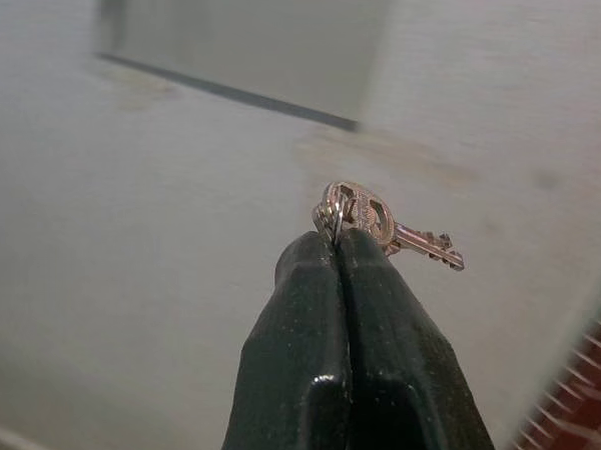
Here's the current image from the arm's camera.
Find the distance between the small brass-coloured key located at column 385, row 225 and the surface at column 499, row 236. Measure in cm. 31.0 cm
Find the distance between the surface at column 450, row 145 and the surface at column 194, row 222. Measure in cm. 28.8 cm
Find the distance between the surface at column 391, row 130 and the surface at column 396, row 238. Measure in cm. 26.9 cm
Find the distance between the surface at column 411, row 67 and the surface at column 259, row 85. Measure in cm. 14.1 cm
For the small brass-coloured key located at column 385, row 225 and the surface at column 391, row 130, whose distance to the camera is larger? the surface at column 391, row 130
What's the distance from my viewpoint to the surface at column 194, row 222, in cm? 47.4 cm
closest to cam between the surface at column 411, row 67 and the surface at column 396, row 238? the surface at column 396, row 238
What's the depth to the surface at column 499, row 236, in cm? 38.3 cm
